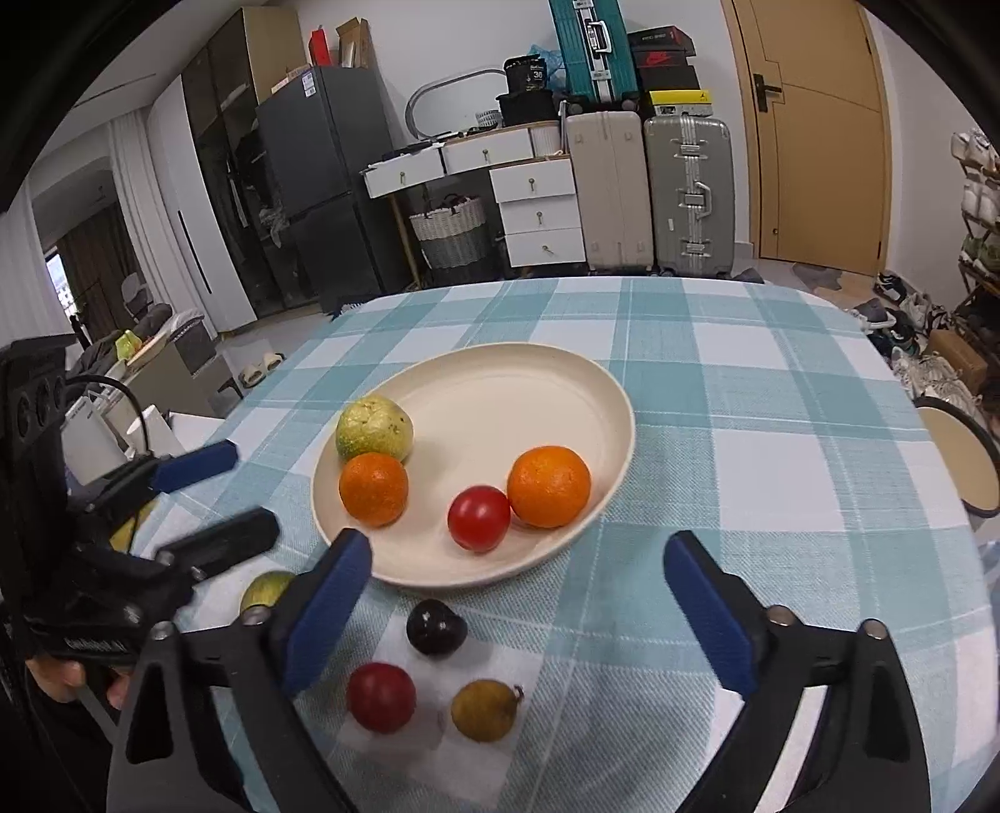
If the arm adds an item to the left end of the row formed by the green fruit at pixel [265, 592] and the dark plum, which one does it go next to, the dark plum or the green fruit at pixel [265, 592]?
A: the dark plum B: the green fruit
B
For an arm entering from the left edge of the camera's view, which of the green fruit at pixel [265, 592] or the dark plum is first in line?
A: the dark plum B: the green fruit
B
